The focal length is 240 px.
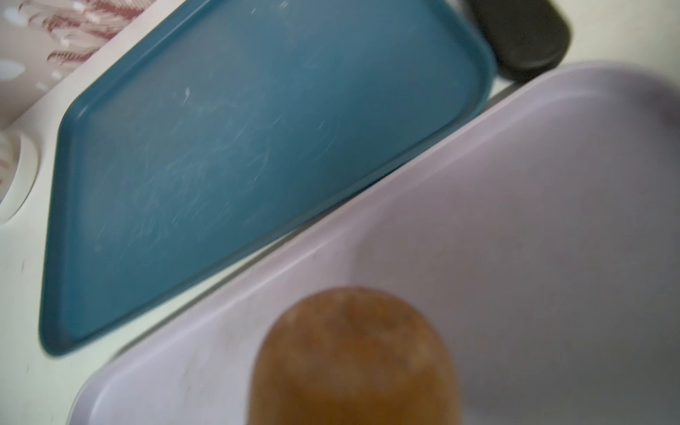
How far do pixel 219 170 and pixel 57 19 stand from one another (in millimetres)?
347

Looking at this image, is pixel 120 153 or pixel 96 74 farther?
pixel 96 74

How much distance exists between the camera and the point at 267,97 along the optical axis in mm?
184

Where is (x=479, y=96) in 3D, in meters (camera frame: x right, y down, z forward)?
(0.074, -0.057, 0.128)

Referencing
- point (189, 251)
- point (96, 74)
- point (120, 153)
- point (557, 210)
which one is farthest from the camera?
point (96, 74)

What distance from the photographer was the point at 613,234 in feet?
0.320

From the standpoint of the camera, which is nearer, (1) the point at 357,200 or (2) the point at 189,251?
(1) the point at 357,200

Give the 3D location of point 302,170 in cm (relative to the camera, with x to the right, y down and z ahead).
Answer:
(-2.5, -2.4, 15.7)

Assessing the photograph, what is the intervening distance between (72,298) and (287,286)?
8.32 inches

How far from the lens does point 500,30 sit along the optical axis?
124mm

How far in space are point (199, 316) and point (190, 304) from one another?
1.4 cm

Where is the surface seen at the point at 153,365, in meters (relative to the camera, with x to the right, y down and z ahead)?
(-0.127, 0.097, 0.160)

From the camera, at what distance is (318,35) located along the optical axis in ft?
0.597

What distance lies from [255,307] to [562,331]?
15.0cm

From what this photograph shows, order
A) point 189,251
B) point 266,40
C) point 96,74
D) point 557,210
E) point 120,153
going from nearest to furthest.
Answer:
point 557,210 → point 189,251 → point 266,40 → point 120,153 → point 96,74

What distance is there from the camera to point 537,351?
0.098 m

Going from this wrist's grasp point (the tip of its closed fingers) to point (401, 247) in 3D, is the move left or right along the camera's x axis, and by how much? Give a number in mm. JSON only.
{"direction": "right", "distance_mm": 31}

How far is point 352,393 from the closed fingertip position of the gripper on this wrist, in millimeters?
31

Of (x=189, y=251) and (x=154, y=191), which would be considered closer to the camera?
(x=189, y=251)

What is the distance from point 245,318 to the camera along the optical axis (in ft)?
0.478

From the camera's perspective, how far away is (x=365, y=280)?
0.128m

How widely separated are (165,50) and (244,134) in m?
0.168

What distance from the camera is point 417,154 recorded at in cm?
13.0

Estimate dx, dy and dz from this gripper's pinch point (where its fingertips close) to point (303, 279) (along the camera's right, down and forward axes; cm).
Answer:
(-2.3, -1.3, 4.4)

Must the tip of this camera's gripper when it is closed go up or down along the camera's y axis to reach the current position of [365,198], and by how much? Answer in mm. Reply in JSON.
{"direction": "up", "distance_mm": 57}

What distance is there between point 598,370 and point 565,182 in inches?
2.77

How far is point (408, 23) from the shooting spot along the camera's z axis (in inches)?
6.21
